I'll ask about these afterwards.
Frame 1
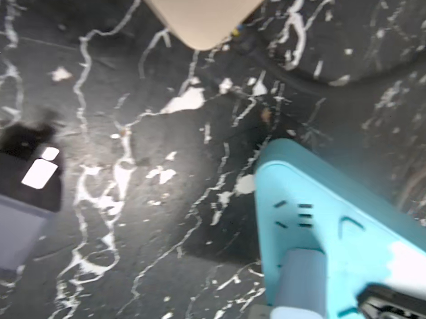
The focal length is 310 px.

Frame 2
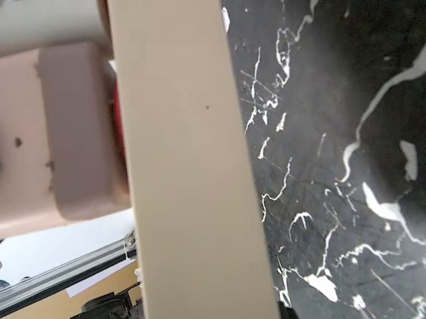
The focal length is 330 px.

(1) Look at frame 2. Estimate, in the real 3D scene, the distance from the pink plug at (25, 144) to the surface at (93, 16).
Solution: 32 mm
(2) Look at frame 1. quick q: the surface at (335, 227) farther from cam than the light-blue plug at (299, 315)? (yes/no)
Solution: yes
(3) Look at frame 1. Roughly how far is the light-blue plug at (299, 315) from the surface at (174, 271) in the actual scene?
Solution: 102 mm
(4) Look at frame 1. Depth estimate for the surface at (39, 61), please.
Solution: 133 mm
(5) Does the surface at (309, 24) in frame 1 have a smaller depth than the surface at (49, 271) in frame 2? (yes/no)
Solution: yes
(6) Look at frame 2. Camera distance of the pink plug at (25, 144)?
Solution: 75 mm
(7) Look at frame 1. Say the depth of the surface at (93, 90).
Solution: 145 mm
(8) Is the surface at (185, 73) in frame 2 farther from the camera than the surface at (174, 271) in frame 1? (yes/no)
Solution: no
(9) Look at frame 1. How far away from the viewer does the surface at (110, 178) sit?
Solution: 167 mm
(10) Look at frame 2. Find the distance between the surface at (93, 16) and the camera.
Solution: 79 mm
